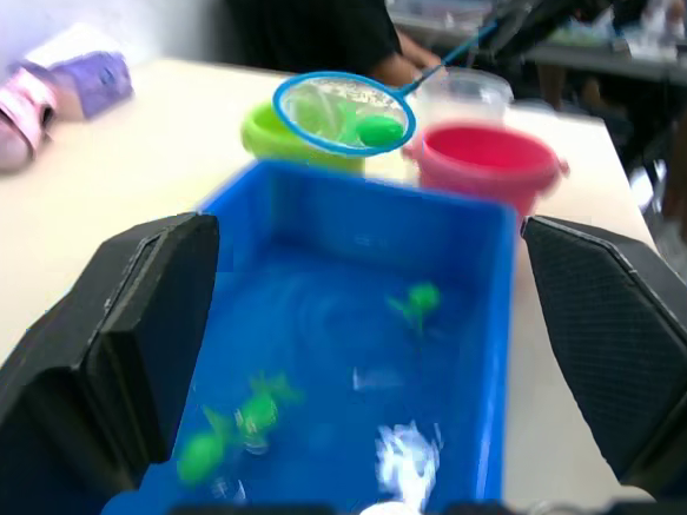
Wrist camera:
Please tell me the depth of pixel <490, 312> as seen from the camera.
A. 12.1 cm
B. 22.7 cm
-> B.
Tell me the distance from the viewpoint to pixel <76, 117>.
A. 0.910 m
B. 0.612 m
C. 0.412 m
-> B.
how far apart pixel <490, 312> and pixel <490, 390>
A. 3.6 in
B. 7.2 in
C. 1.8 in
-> C.
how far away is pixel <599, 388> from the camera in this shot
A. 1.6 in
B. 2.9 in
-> B.
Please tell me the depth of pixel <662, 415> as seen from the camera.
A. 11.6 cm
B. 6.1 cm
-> B.
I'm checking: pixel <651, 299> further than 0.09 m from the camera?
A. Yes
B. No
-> B.
